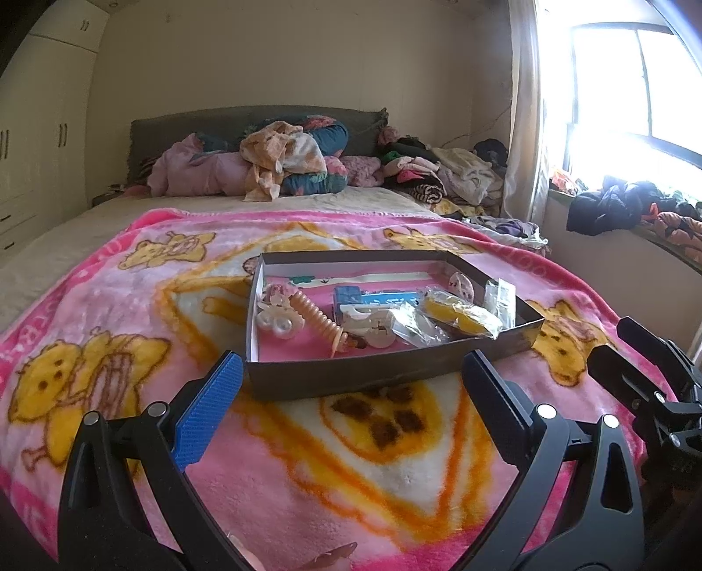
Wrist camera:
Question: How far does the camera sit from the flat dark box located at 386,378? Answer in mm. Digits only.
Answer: 204

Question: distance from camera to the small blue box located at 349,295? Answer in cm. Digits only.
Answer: 29.6

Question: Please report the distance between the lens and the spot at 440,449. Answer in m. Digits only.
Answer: 0.160

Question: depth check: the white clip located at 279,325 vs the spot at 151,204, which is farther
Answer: spot at 151,204

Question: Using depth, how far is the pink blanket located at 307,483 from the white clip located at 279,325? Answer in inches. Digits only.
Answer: 5.9

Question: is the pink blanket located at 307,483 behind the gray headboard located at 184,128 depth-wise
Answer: No

